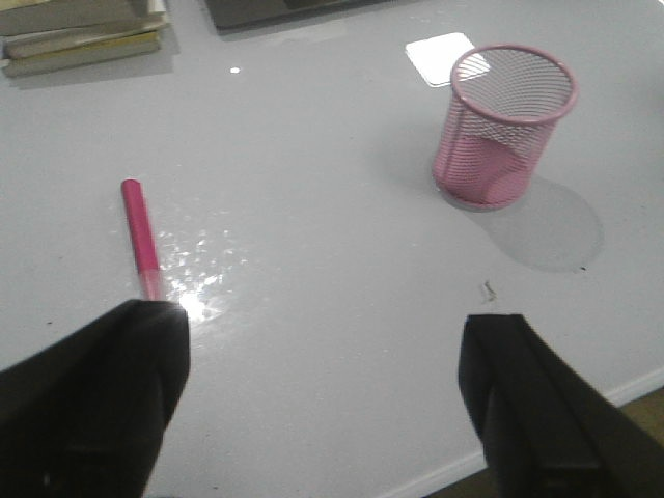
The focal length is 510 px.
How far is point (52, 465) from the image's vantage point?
0.07 m

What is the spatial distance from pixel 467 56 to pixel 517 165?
8.9 centimetres

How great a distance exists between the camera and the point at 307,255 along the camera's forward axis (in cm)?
39.0

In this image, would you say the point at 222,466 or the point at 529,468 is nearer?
the point at 529,468

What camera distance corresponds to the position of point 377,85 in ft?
1.67

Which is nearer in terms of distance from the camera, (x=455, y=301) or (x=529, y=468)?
(x=529, y=468)

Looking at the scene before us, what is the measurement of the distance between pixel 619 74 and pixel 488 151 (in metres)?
0.25

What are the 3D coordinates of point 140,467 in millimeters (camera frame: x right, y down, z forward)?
(-31, 39, 82)

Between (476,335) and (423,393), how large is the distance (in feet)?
0.81

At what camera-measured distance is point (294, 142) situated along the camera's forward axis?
0.46m

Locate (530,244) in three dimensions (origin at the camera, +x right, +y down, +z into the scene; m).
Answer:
(0.153, 0.014, 0.396)

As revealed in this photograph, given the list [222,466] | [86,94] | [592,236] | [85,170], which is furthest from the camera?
[86,94]

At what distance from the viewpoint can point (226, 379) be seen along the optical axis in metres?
0.33

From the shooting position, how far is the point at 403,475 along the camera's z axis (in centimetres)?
30.0

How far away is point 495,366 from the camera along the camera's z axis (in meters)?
0.09

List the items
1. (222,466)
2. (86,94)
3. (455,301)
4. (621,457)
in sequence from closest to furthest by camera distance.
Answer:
1. (621,457)
2. (222,466)
3. (455,301)
4. (86,94)

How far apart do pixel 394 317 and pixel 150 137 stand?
277 mm

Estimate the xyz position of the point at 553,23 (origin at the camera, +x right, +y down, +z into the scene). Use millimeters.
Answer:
(246, -226, 572)

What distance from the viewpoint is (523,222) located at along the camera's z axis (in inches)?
16.06

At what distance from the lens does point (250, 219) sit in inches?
16.18

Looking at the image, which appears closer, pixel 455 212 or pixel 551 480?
pixel 551 480

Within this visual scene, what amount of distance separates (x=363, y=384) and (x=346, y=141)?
0.731 feet

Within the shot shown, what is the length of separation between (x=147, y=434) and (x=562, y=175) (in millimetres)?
427
